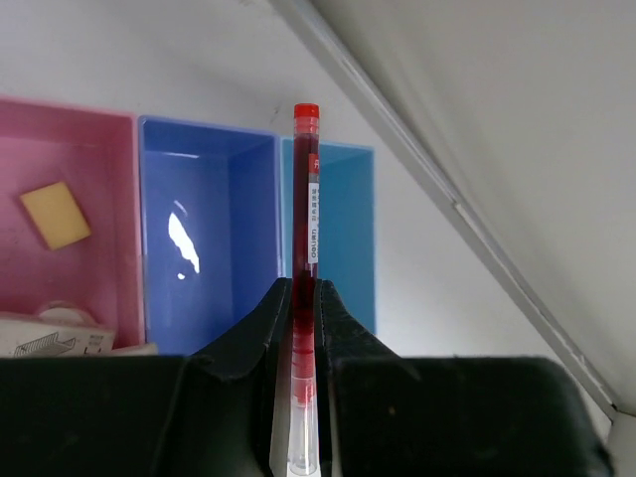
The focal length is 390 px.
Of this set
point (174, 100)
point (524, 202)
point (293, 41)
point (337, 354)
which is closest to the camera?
point (337, 354)

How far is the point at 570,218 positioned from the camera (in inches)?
15.73

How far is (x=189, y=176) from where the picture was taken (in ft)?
0.855

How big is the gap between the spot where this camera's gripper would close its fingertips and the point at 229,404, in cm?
10.2

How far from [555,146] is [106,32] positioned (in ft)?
1.168

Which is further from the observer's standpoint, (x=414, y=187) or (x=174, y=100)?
(x=414, y=187)

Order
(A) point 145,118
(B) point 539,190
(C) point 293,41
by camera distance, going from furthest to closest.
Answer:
(B) point 539,190 → (C) point 293,41 → (A) point 145,118

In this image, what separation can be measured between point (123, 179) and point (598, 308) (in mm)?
581

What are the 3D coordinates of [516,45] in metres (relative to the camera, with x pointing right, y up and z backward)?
(0.148, 0.150, -0.291)

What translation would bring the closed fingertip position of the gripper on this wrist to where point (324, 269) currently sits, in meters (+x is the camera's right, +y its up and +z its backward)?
(0.009, -0.004, -0.163)

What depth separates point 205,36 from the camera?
269mm

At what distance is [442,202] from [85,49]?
0.352m

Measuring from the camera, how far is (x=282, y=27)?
305 mm

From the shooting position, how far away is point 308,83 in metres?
0.320

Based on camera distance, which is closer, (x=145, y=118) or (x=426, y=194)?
(x=145, y=118)

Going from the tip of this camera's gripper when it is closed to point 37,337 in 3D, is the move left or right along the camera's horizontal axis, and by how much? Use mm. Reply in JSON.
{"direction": "left", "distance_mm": 125}

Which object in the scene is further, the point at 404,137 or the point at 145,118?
the point at 404,137

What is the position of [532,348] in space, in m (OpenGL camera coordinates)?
(0.293, -0.145, -0.535)

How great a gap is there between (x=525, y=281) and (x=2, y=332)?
0.558 m

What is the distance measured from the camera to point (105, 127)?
19.3cm

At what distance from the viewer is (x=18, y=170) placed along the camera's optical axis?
0.682 ft

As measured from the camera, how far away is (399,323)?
38.6cm

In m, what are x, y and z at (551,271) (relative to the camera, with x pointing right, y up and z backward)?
(0.301, -0.036, -0.504)

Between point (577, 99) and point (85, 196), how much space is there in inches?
13.85

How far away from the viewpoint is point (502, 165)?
0.398 metres

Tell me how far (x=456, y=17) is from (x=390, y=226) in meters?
0.182

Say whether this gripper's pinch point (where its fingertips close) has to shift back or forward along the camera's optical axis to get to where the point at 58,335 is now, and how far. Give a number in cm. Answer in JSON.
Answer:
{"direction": "forward", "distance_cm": 3.3}
